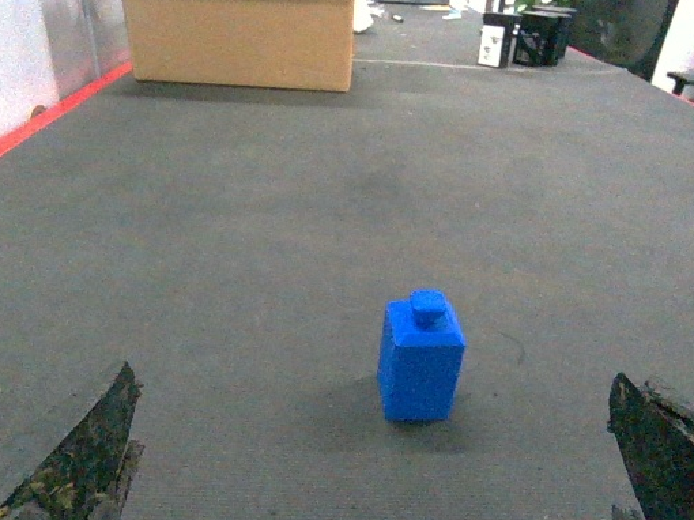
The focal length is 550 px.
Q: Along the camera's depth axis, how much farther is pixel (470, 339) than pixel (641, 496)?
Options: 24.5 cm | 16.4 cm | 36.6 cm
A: 36.6 cm
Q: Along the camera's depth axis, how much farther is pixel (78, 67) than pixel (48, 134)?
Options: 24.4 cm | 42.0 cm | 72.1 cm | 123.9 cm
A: 24.4 cm
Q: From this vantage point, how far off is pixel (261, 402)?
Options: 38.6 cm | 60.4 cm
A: 38.6 cm
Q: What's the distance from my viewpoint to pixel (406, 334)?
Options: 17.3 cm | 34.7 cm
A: 34.7 cm
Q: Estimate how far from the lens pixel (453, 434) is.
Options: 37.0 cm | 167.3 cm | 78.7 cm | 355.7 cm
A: 37.0 cm
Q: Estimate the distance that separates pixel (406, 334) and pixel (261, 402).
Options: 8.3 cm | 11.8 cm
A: 11.8 cm
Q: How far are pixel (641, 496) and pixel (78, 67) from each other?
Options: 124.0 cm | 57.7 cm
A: 124.0 cm
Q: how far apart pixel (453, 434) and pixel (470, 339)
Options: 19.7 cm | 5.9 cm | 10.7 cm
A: 10.7 cm
